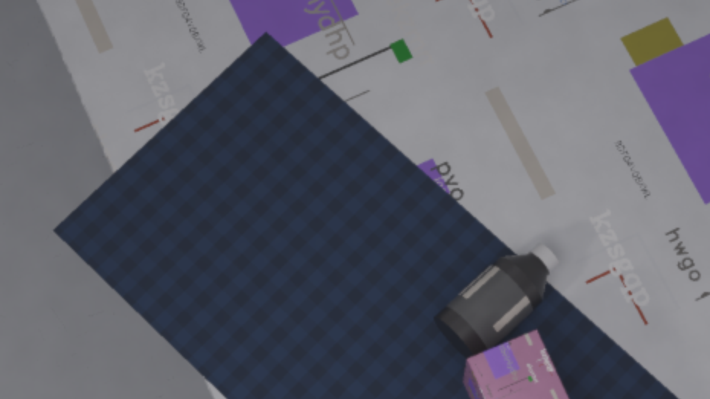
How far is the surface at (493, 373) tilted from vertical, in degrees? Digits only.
90
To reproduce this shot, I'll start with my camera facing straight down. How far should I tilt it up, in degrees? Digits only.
20
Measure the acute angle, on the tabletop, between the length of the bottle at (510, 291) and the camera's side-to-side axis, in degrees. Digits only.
42
